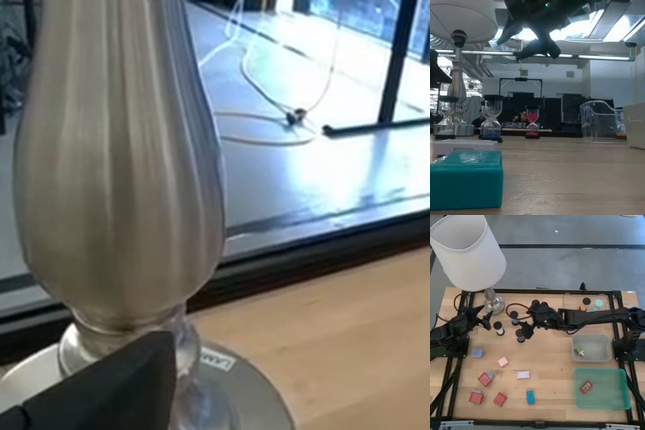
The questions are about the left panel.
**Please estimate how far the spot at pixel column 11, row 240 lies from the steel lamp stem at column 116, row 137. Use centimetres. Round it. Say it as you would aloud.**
one hundred eighty-nine centimetres

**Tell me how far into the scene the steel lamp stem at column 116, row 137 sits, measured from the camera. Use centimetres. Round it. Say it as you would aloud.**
fifteen centimetres

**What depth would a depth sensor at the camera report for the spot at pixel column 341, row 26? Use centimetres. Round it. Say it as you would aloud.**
four hundred fifty-three centimetres

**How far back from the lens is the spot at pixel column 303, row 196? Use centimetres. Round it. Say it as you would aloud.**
two hundred thirty-seven centimetres

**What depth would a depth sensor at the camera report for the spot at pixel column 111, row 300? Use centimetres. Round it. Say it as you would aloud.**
sixteen centimetres

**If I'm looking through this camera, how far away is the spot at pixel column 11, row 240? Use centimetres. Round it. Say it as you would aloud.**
one hundred ninety-four centimetres

